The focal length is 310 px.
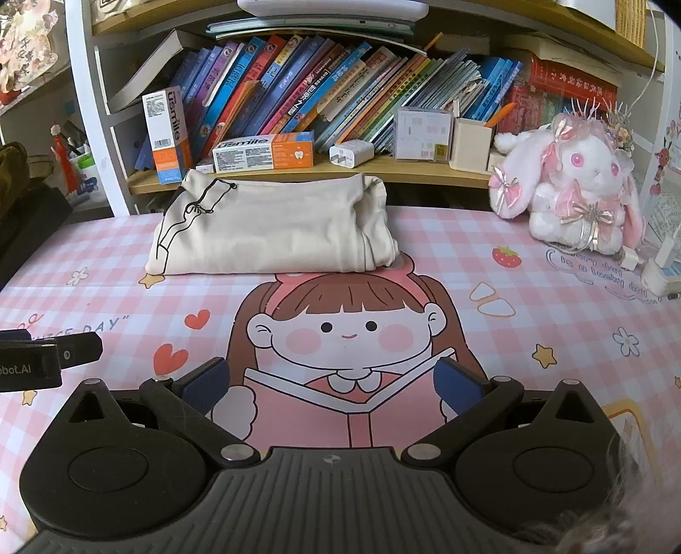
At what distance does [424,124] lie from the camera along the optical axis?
0.388 m

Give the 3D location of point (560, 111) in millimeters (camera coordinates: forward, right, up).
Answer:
(344, 363, 268)

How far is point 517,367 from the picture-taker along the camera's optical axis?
0.190m

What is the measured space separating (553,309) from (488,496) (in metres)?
0.260

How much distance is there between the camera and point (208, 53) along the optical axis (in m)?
0.371

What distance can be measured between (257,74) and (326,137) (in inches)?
5.71

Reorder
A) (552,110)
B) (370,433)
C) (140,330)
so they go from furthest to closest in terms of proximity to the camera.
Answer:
(552,110) → (140,330) → (370,433)

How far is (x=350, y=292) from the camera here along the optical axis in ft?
0.863

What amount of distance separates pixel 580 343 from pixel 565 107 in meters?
0.392

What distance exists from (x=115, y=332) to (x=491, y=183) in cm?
45.2

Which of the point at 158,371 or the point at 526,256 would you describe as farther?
the point at 526,256

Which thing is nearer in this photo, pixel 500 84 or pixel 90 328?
pixel 90 328

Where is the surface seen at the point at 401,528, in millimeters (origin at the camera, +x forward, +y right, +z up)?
(37, 11, -37)

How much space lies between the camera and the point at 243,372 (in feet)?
0.655

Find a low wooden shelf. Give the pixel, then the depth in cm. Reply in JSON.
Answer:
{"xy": [298, 171], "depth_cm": 41.3}

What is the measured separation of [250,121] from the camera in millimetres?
432

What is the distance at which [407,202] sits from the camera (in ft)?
1.418

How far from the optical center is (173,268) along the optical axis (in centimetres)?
29.2
